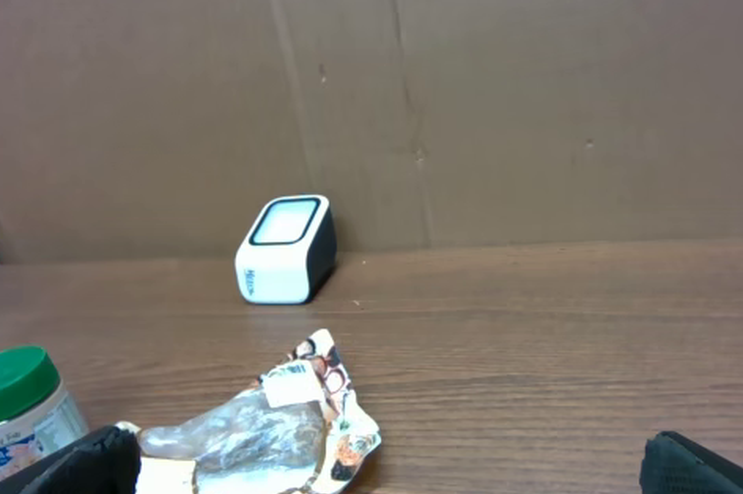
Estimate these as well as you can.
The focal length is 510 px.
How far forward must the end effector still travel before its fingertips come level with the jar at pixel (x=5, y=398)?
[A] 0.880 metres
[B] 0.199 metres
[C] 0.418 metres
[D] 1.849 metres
B
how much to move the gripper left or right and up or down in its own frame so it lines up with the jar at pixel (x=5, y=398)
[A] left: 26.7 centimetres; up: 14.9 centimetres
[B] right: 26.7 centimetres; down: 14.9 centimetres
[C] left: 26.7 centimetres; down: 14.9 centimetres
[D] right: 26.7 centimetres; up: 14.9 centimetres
C
